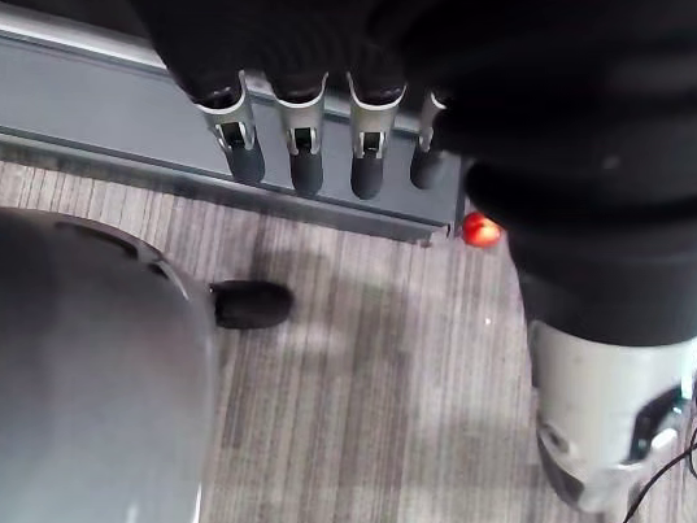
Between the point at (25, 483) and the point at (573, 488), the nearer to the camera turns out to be the point at (573, 488).
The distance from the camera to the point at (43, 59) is 398 millimetres.
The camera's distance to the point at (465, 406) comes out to 622 millimetres.
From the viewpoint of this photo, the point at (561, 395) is 99 millimetres away.
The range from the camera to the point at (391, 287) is 622 millimetres.
